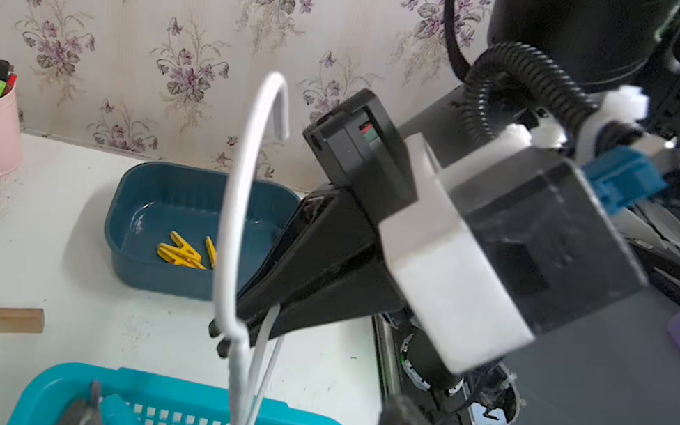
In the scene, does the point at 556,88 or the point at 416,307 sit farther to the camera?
the point at 556,88

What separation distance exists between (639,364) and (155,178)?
672 mm

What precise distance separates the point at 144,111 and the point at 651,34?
69.0cm

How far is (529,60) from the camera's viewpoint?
6.70 inches

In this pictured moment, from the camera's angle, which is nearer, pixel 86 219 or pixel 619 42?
pixel 619 42

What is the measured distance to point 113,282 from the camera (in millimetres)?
524

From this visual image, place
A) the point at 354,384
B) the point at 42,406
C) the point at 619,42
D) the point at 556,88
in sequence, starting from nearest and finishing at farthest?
1. the point at 556,88
2. the point at 619,42
3. the point at 42,406
4. the point at 354,384

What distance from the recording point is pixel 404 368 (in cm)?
58.4

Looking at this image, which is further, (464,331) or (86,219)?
(86,219)

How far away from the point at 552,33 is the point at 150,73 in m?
0.63

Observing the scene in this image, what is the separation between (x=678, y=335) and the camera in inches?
30.49

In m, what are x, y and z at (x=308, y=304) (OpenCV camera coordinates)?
(-0.014, 0.033, 0.192)

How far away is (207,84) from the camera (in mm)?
695

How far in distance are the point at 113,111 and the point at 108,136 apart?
4.9cm

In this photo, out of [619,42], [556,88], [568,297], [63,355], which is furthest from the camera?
[63,355]

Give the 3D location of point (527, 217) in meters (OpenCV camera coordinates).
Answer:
(0.038, 0.000, 0.111)

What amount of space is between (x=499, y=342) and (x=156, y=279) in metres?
0.47

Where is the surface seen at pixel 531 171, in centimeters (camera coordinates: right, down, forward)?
(4.1, -0.9, 11.5)

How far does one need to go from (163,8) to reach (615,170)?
63.9 centimetres

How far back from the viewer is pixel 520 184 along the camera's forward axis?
112 mm

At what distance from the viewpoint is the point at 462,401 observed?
57.5 centimetres

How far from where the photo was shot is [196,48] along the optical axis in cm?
65.7

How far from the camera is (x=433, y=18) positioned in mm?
666
